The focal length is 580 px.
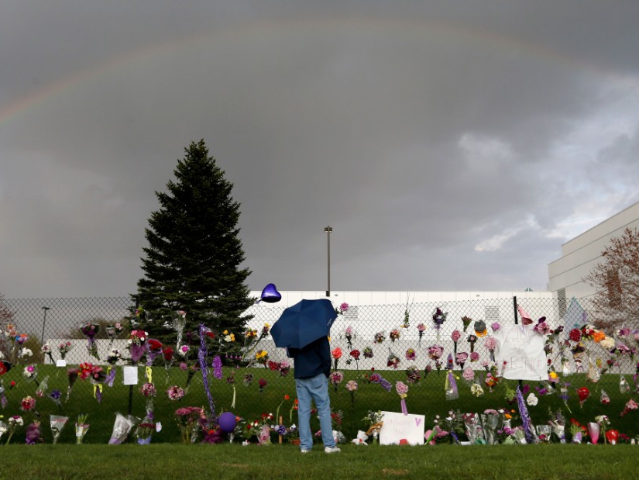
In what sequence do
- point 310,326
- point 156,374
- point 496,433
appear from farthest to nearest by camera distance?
point 156,374 → point 496,433 → point 310,326

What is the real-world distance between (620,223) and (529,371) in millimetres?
32603

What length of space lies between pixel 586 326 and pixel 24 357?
889cm

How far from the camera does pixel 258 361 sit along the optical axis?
9393 millimetres

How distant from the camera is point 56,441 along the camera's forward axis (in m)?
8.16

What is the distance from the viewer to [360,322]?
30.4 metres

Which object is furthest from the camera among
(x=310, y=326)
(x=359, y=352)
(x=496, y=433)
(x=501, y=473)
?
(x=359, y=352)

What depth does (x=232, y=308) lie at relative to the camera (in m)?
23.6

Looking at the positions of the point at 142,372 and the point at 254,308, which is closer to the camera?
the point at 142,372

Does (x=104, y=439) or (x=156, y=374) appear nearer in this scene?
(x=104, y=439)

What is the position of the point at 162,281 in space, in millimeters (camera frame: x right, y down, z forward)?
(-6909, 1806, 25390)

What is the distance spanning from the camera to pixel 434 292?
132ft

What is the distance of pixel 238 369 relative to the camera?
12.0 m

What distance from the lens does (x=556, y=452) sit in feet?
21.3

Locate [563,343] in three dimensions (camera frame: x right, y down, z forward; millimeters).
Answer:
(3788, 1603, 9139)

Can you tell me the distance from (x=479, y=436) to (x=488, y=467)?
2.38m

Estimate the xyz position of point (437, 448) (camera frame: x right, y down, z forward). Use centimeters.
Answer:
(139, 247, 692)

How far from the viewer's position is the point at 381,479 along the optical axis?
532 cm

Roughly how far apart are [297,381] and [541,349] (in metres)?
3.69

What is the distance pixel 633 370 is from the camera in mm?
11910

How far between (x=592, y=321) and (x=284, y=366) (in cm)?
2402

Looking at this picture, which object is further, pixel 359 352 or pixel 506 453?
pixel 359 352

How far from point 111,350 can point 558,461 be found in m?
6.25
